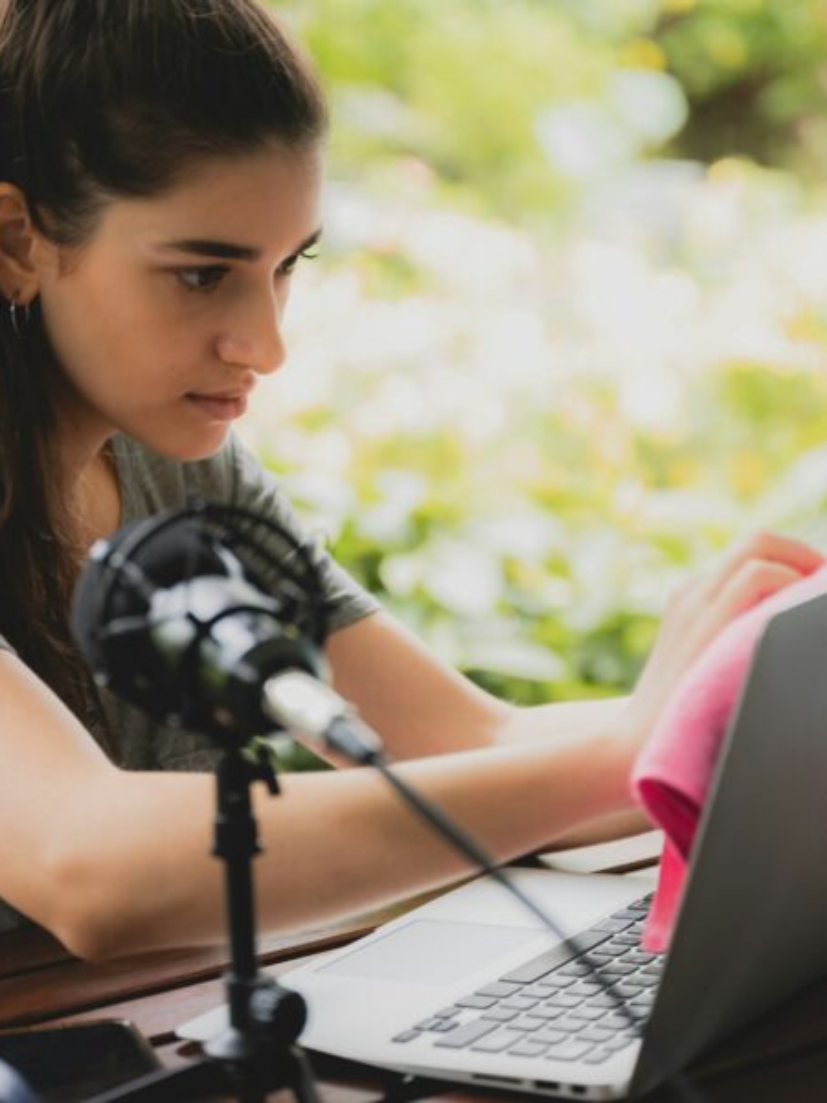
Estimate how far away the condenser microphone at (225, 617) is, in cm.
139.3
